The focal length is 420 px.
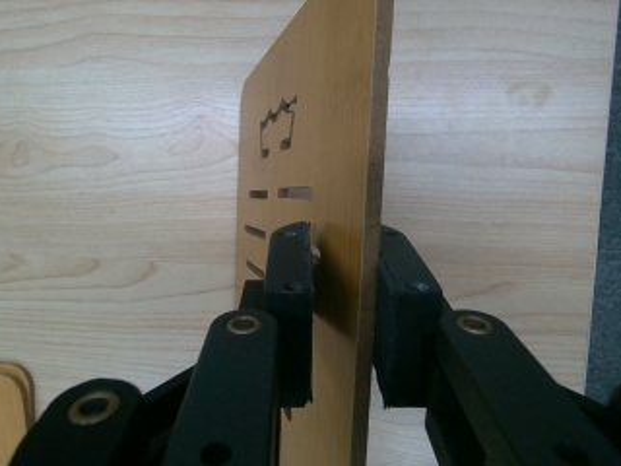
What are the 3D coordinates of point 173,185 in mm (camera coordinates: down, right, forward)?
(-25, -71, 217)

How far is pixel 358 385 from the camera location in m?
0.08

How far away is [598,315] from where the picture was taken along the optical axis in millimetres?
886

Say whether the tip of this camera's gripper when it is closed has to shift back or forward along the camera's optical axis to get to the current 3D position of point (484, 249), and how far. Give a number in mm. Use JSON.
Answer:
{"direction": "forward", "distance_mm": 89}

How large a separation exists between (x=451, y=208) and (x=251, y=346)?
0.16 meters

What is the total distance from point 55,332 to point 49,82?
5.43 inches

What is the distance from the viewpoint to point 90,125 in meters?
0.22

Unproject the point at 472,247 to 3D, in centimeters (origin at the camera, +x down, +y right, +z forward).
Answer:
(0.7, 7.7, 20.2)

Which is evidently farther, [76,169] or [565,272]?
[76,169]

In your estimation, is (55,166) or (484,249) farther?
(55,166)

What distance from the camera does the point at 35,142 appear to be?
8.86 inches

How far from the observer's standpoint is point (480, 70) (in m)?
0.20

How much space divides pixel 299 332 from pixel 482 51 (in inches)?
6.89

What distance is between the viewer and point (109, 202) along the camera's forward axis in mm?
222

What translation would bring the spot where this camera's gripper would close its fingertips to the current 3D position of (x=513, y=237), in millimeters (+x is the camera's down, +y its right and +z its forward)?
(-6, 89, 87)

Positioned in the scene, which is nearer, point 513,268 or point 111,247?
point 513,268

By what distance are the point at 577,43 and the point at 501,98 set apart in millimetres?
39

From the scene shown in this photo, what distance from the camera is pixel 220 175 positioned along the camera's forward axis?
214 mm

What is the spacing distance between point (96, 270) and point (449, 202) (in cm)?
18.8

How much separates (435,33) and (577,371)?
173 millimetres

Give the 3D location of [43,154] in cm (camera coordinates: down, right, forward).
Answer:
(-4.3, -14.6, 22.5)

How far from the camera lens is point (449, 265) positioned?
0.670ft

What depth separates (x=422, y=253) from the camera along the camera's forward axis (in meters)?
0.20

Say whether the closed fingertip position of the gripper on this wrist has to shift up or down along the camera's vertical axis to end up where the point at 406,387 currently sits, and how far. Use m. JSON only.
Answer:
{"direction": "down", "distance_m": 0.020}

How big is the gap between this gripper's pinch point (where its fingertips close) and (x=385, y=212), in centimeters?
9.9
